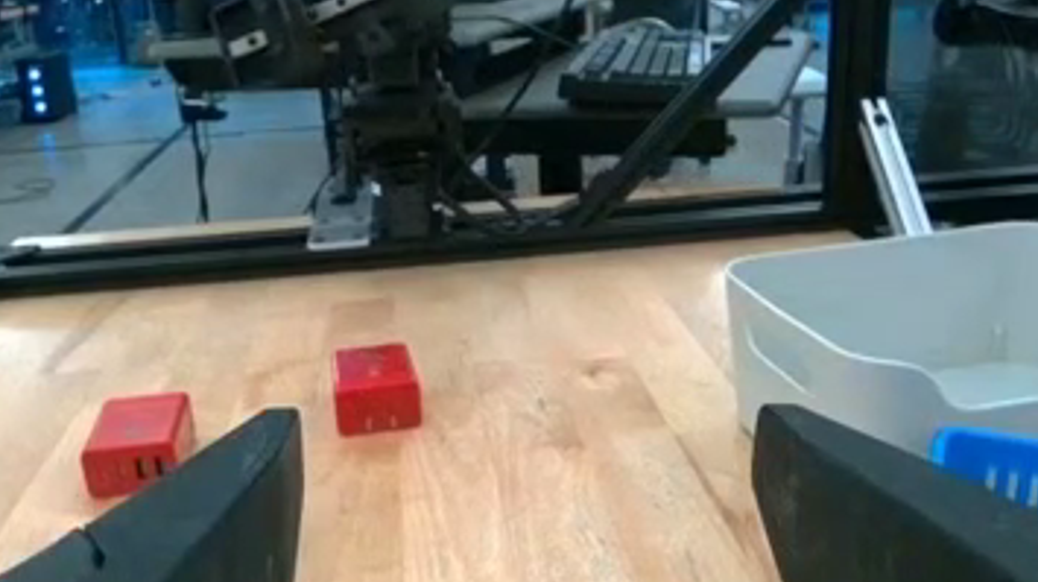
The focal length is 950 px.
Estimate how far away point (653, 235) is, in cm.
77.9
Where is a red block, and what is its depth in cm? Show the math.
Location: (375, 375)
Edges: (333, 394), (417, 385)
Size in the image = √((417 - 333)² + (394 - 385)²) = 84 px
Actual size ≈ 4.5 cm
Distance = focal length × actual size / size in the image = 950 × 4.5 / 84 = 50.9 cm
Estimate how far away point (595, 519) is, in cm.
42.2
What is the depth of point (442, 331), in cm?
63.6
